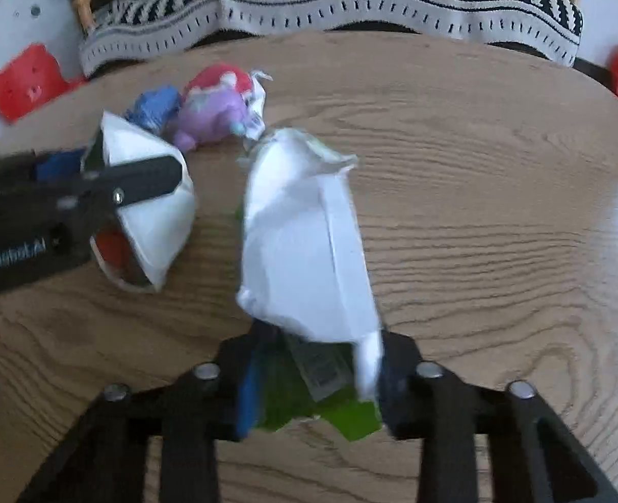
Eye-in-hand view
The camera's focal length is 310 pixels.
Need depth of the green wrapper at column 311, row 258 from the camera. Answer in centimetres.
9.8
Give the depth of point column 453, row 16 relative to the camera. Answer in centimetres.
56.7
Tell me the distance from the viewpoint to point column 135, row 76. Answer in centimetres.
33.1
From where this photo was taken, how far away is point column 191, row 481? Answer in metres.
0.044
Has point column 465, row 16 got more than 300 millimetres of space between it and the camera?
Yes.
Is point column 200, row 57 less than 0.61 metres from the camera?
Yes.
